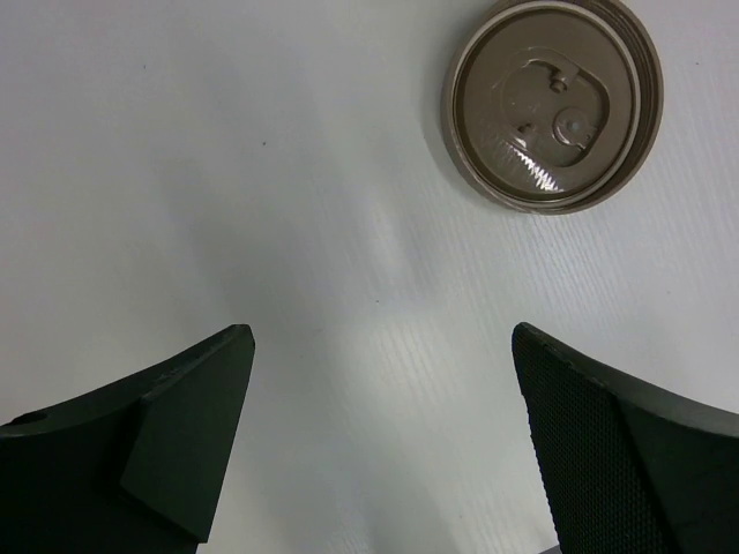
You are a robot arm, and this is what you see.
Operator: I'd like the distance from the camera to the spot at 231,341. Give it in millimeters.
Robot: roughly 130 mm
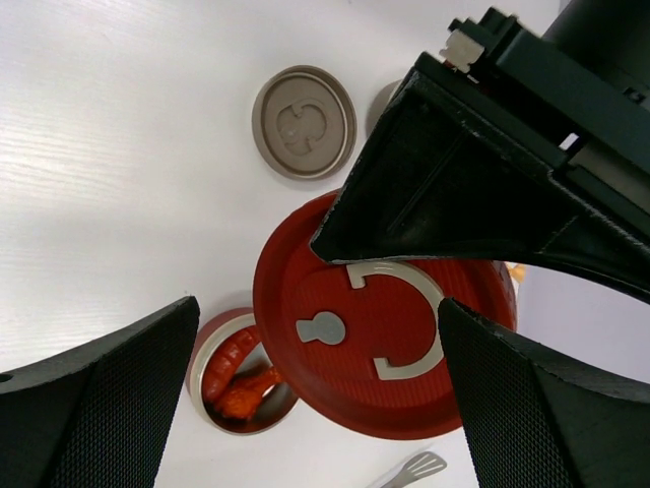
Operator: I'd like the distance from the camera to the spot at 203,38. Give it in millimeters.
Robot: roughly 361 mm
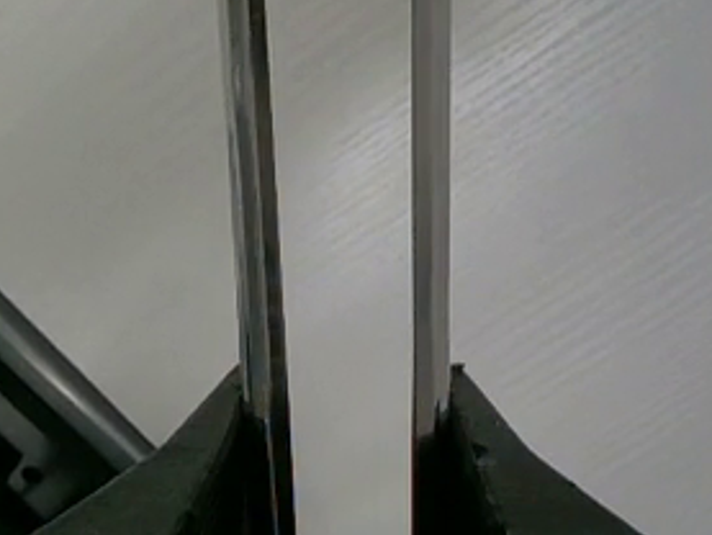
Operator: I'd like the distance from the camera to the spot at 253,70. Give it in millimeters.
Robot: roughly 257 mm
